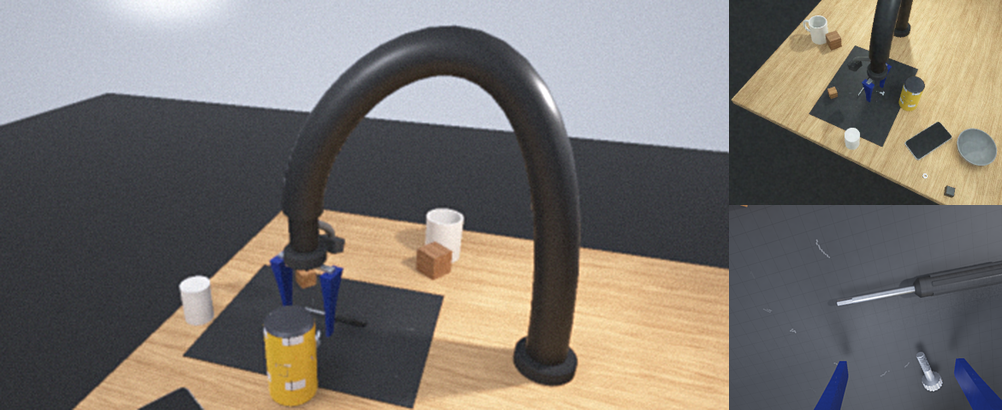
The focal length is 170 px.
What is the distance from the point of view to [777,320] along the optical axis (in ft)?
0.410

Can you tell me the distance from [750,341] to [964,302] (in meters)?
0.156

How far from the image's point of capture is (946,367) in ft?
0.419

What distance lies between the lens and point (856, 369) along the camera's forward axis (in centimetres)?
13.4

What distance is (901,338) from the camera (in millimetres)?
122

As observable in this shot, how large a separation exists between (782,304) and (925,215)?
0.351ft

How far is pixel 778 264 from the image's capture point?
4.37 inches

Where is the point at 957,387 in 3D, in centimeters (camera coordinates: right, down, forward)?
(7.7, 6.7, 13.3)

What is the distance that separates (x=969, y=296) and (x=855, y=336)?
8.4 cm

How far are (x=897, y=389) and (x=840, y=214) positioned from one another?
0.134 meters

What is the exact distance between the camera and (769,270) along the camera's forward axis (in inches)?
4.45

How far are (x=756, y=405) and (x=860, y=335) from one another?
0.378 feet

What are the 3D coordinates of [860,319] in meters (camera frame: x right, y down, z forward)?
(-0.003, 0.008, 0.119)

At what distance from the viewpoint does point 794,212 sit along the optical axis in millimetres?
100

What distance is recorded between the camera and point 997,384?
0.130 metres

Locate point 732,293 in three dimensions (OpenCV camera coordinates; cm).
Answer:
(-8.7, -0.9, 12.0)

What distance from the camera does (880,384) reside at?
0.452ft
